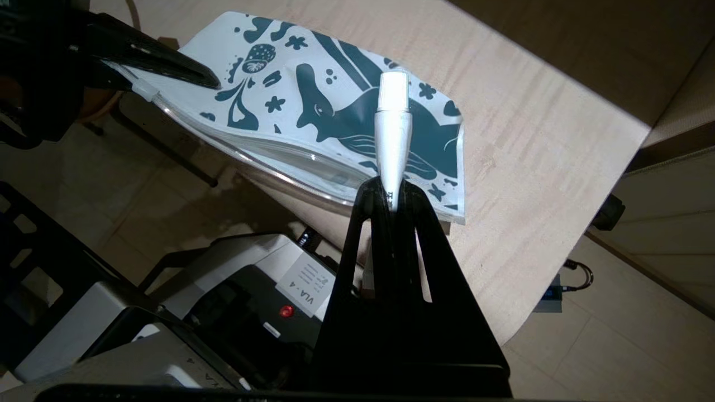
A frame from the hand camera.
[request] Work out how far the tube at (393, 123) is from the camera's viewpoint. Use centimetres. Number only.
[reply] 11.2
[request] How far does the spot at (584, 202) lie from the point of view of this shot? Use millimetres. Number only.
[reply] 267
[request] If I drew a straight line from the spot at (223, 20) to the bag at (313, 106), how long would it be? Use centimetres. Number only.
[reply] 10.7
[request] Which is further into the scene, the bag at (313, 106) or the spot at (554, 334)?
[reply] spot at (554, 334)
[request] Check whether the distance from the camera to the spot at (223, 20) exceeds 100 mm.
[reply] yes
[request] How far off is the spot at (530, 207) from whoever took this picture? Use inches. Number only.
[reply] 10.6
